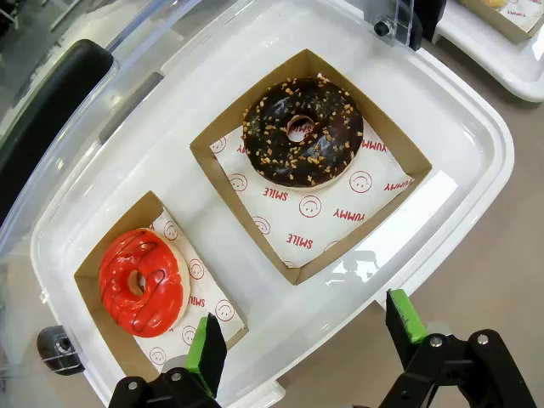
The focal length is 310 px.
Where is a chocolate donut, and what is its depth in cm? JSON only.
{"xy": [310, 161], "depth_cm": 21.2}
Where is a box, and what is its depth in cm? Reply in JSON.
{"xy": [304, 64], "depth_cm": 23.6}
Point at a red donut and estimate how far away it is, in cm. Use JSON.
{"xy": [144, 274], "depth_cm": 23.5}
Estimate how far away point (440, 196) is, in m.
0.220
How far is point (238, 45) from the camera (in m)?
0.281
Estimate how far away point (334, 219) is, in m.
0.238
